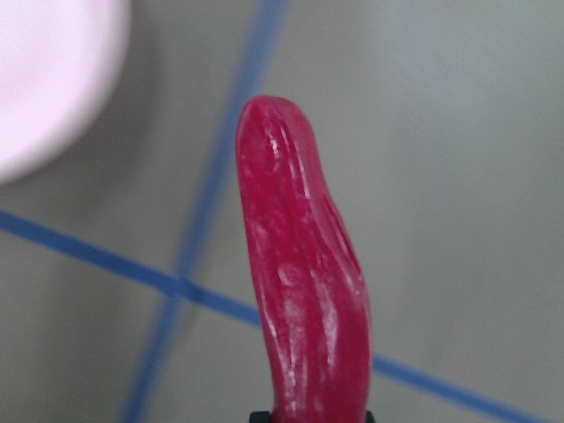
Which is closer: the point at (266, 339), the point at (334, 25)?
the point at (266, 339)
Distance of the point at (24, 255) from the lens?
about 222 millimeters
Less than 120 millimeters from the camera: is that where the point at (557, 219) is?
no
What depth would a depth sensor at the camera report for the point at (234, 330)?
about 244 millimeters
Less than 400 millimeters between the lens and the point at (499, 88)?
yes
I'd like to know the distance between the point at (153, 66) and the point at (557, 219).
about 289 millimeters
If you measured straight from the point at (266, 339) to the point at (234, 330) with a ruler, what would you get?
about 116 millimeters
